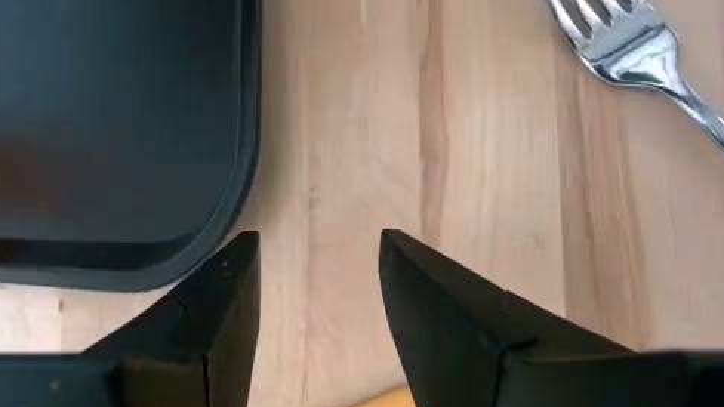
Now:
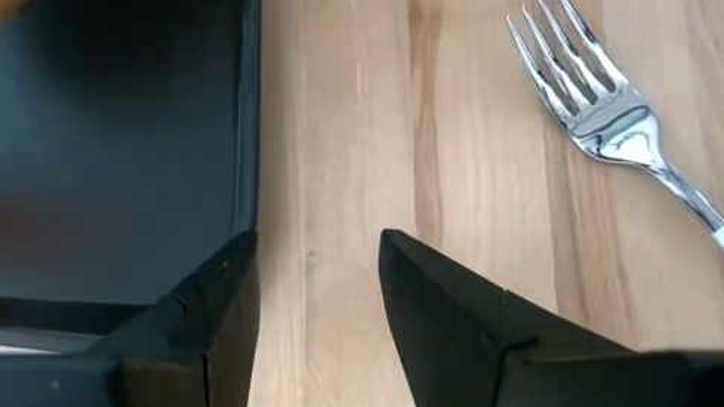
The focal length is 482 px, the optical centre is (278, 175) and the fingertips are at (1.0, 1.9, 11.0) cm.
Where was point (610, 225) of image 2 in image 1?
[621, 151]
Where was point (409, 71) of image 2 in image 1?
[416, 0]
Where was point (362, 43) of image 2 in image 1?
out of view
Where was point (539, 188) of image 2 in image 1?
[548, 116]
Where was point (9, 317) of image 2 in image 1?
[18, 257]
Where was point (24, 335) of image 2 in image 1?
[33, 273]
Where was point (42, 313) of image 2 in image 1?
[48, 253]
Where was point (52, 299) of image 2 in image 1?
[59, 240]
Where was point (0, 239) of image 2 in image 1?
[5, 181]
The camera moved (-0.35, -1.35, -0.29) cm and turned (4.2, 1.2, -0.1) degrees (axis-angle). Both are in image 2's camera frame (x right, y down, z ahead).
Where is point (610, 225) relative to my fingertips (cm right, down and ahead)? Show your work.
In image 1: (621, 151)
Lens distortion: small
Corrected for the turn = (621, 151) rotated by (-4.2, -1.2, 0.1) degrees = (606, 187)
Disparity in y = 187 - 225 = -38 px
Pixels from centre = 187 - 175 = 12 px
Depth = (focal length × move down - pixels from centre × move ahead) / disparity = (482 × (-1.35) - 12 × (-0.29)) / (-38) = (-650.7 - (-3.48)) / (-38) = -647.22 / (-38) = 17.0 cm
Right of the camera ≈ 11.9 cm
Down from the camera ≈ 1.8 cm
Offset = (right, down, depth) - fingertips = (11.9, 1.8, 17.0) - (1.0, 1.9, 11.0) = (10.9, -0.1, 6.0) cm
Would closing now pinch that exact spot? no
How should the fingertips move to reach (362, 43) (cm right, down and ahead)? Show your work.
In image 1: out of view, so can't triangulate
Depth ≈ 21.5 cm
Right of the camera = (x - centre x) × depth / focal length = (362 - 278) × 21.5 / 482 = 3.7 cm
Down from the camera = (y - centre y) × depth / focal length = (43 - 175) × 21.5 / 482 = -5.9 cm
Offset = (right, down, depth) - fingertips = (3.7, -5.9, 21.5) - (1.0, 1.9, 11.0) = (2.7, -7.8, 10.5) cm
Would closing now pinch that exact spot? no
